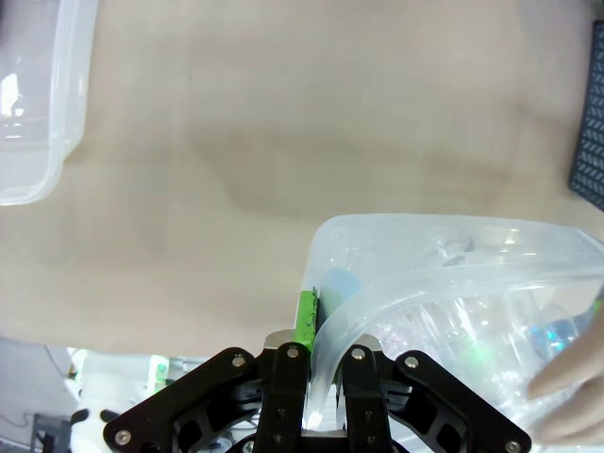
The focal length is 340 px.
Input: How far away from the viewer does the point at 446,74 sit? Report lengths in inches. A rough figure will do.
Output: 12 inches
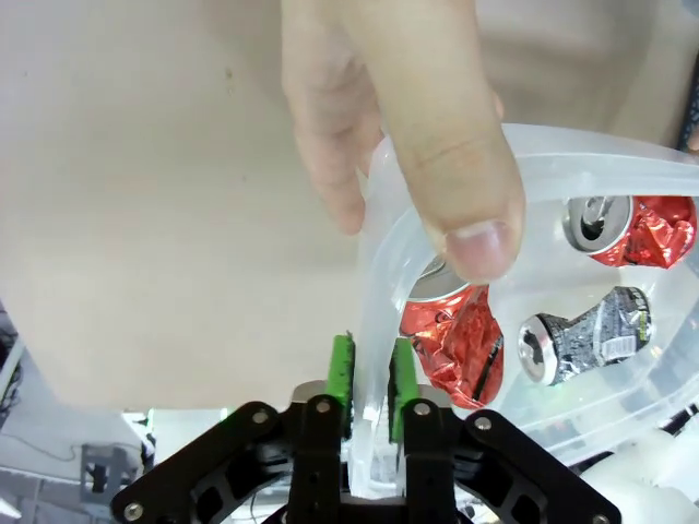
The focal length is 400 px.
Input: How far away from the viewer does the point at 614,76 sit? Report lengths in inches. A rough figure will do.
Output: 12 inches
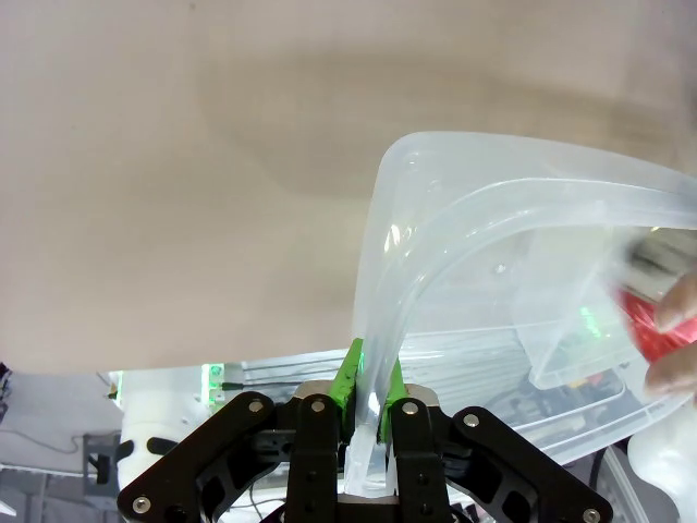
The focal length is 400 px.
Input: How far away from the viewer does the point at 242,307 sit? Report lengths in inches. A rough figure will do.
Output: 14 inches
